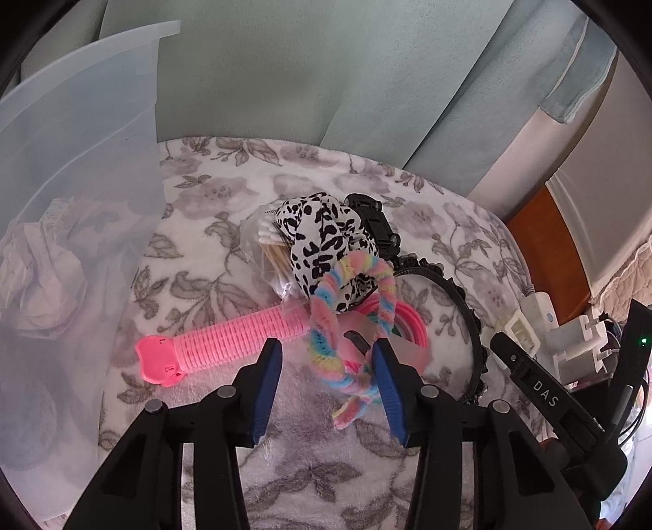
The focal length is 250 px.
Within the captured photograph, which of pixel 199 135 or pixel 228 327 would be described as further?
pixel 199 135

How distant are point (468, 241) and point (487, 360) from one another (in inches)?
5.94

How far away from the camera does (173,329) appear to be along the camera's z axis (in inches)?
5.54

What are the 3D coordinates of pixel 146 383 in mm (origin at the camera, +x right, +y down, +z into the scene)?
(-111, 65, 118)

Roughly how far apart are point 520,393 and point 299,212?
26.2cm

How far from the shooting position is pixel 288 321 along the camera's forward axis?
0.139m

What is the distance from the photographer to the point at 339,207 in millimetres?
125

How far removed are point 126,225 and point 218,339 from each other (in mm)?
100

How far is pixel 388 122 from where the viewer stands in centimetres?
21.8

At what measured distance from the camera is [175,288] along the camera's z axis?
15.5 centimetres

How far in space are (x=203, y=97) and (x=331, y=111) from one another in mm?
137

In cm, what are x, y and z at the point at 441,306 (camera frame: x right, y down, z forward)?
(10.3, 2.4, 20.1)

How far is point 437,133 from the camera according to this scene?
22.7cm

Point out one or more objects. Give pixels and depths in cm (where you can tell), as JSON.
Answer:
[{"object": "black-and-white spotted scrunchie", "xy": [321, 241], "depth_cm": 11.0}, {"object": "clear plastic container", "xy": [77, 195]}, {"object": "pink hair roller", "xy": [228, 342], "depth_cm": 12.8}, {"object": "black toy car", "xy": [375, 220], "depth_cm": 20.3}, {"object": "black headband", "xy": [468, 309], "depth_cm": 19.7}]

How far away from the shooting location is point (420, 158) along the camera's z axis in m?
0.266

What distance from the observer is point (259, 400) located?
0.236 ft

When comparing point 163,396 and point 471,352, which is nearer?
point 163,396

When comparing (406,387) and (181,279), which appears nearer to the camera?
(406,387)
